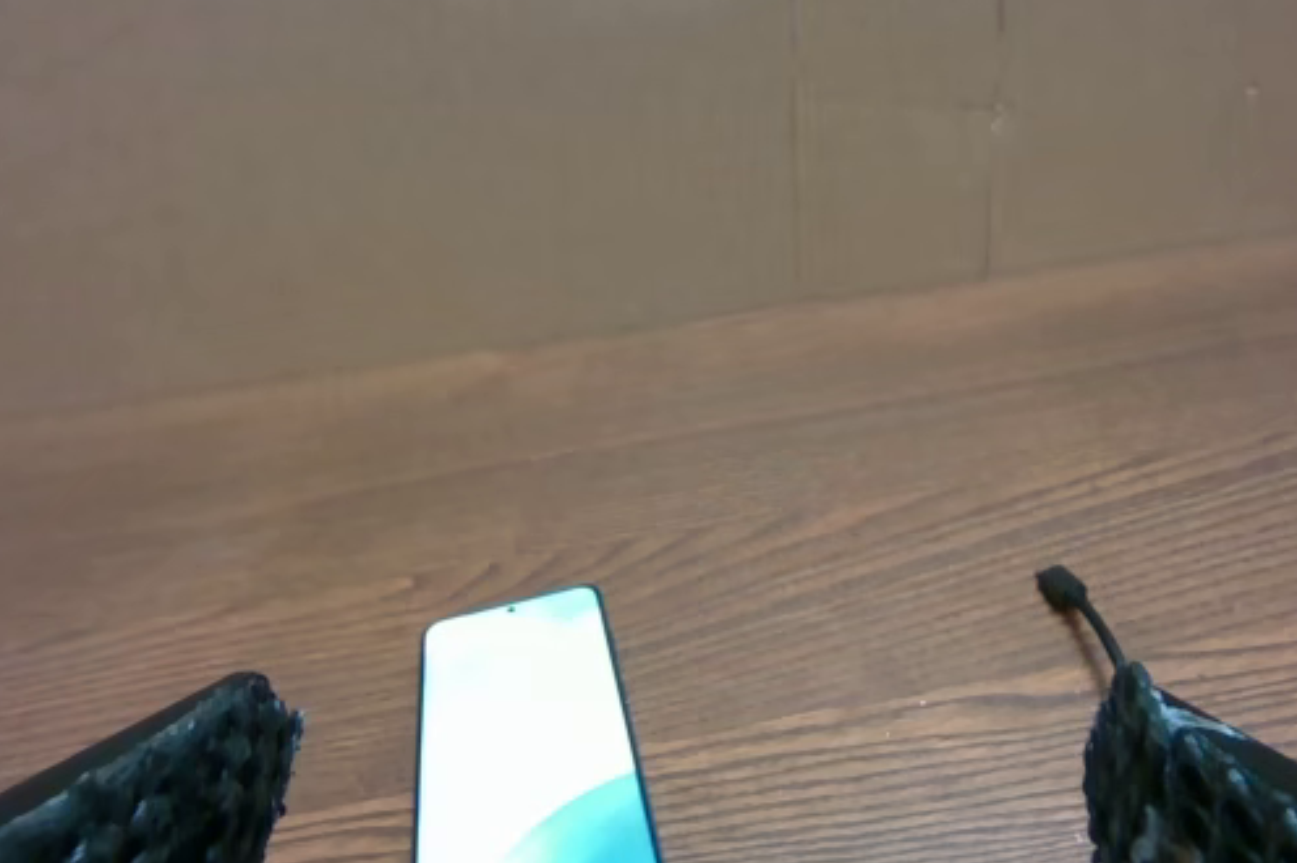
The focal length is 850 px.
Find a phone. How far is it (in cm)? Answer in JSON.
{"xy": [532, 809], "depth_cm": 27.5}
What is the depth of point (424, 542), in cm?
42.2
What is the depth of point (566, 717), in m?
0.305
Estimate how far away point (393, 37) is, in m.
0.524
